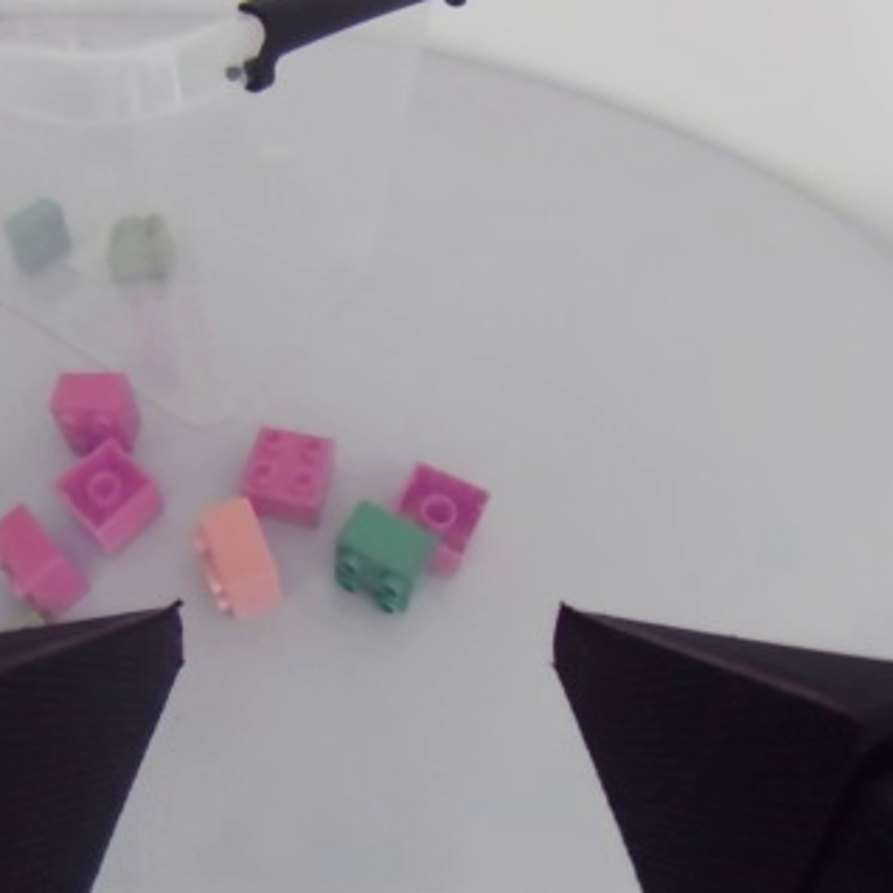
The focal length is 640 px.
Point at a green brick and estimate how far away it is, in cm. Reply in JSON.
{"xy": [386, 546], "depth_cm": 21.7}
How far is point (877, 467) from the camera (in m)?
0.296
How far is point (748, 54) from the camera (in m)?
0.417
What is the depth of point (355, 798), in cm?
19.7
